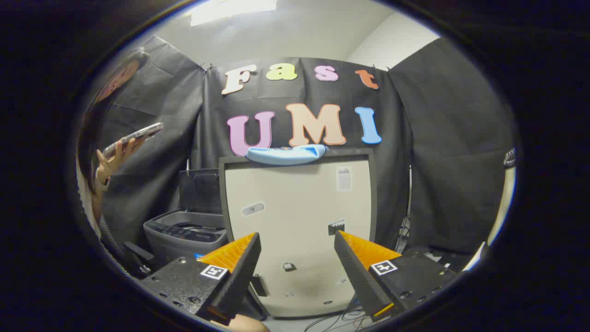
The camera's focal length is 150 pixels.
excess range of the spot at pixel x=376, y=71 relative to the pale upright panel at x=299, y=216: 555 millimeters
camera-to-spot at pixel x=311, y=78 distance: 825 millimeters
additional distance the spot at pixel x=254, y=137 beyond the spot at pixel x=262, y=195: 531 millimeters
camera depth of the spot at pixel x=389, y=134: 836 millimeters
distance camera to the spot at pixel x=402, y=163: 848 millimeters
